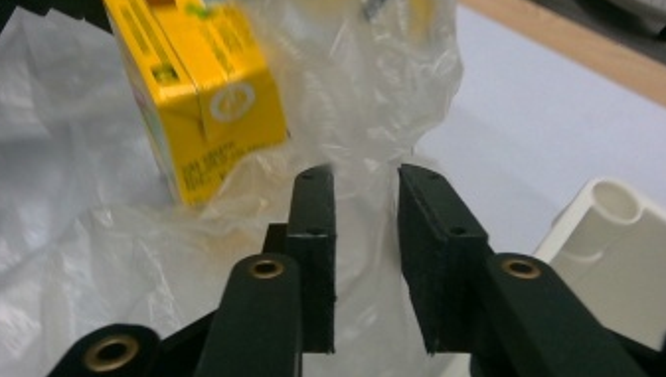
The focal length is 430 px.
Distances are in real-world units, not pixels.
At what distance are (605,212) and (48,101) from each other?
11.06 inches

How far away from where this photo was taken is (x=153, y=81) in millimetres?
117

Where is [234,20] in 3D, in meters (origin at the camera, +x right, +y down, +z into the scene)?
(-0.031, -0.053, 0.133)

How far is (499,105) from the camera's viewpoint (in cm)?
28.9

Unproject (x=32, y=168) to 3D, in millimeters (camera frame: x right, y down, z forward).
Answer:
(-154, -10, 217)

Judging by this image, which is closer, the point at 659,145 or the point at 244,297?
the point at 244,297

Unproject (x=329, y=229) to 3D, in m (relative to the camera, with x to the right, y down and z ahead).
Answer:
(-0.001, 0.007, 0.078)

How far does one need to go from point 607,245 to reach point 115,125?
243mm

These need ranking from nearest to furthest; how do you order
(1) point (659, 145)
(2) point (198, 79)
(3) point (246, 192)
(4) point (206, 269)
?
1. (2) point (198, 79)
2. (3) point (246, 192)
3. (4) point (206, 269)
4. (1) point (659, 145)

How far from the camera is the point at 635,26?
152.7 cm

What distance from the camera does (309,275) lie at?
7.7cm

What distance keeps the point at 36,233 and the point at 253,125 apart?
5.19 inches

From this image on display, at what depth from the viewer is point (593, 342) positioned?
0.174ft

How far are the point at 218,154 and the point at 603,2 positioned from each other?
6.367ft

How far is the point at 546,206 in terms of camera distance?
0.793ft

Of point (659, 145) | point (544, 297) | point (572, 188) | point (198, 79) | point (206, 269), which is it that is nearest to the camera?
point (544, 297)

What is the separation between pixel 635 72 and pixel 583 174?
6.88 inches

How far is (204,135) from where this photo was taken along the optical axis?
0.132 meters

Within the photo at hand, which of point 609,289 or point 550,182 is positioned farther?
point 550,182

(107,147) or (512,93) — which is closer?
(107,147)

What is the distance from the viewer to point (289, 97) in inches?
5.20

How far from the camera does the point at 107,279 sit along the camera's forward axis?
0.614 ft

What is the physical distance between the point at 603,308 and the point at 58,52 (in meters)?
0.330
